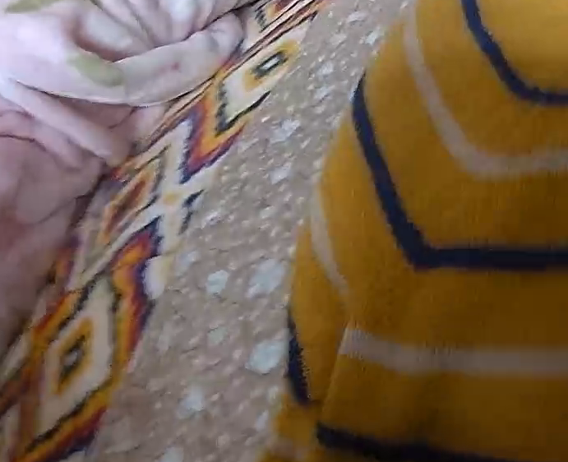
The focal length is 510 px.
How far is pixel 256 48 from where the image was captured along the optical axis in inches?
15.93

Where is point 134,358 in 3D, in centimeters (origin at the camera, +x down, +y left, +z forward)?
(5.9, 7.4, 23.5)

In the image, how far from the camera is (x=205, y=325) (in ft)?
0.697

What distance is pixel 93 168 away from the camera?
17.14 inches

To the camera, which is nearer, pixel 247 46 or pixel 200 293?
pixel 200 293

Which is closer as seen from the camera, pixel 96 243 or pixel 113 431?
pixel 113 431

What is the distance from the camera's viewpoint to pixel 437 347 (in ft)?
0.311

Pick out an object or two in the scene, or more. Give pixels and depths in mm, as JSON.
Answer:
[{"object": "beige dotted quilt", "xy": [218, 342], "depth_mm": 202}]

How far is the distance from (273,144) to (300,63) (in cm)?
8.3

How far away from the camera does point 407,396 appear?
9.5 centimetres

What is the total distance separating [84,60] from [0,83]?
7.1 centimetres

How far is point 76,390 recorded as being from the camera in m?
0.259

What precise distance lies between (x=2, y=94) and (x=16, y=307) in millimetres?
178

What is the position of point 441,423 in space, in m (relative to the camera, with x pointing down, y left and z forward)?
(0.037, -0.031, 0.090)

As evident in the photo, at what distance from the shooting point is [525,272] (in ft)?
0.290

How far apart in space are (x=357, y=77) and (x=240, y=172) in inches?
3.14

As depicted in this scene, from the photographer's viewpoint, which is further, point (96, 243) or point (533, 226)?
point (96, 243)

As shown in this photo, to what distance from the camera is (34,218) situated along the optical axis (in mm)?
392
